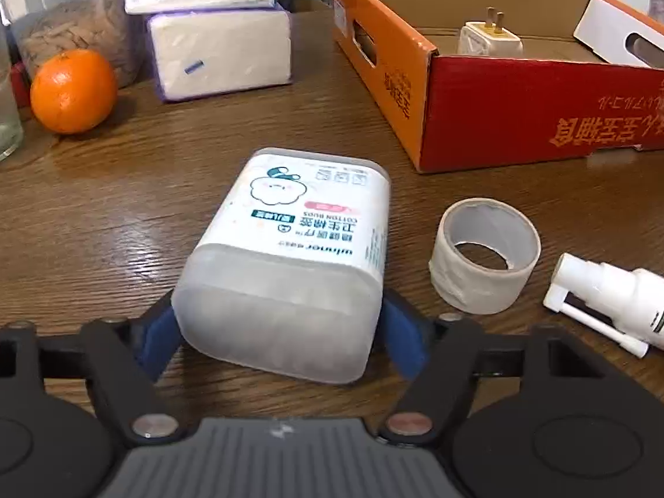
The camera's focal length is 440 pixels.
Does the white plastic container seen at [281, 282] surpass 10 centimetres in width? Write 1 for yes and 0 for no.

0

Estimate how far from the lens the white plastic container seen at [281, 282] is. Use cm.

Roughly 12.2 centimetres.

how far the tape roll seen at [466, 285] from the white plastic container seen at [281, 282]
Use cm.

They're about 7.6 centimetres apart.

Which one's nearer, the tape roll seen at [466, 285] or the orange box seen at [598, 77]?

The tape roll.

